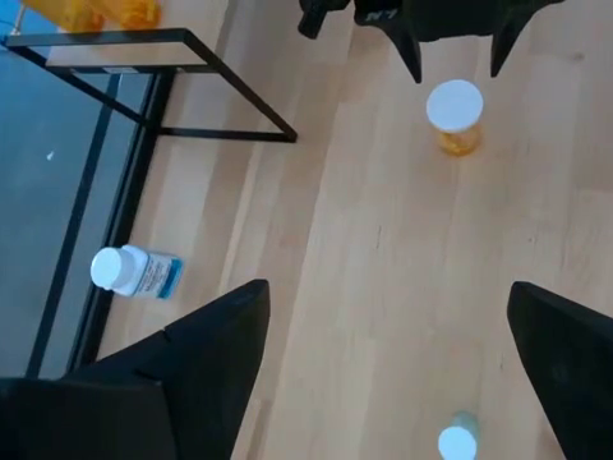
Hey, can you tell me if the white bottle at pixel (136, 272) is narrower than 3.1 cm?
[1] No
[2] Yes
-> [1] No
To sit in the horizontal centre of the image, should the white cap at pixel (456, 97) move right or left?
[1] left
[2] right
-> [1] left
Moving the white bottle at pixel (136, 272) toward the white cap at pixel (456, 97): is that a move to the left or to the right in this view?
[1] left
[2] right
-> [2] right
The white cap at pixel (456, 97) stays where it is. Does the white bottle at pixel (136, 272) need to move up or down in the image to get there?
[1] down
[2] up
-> [2] up
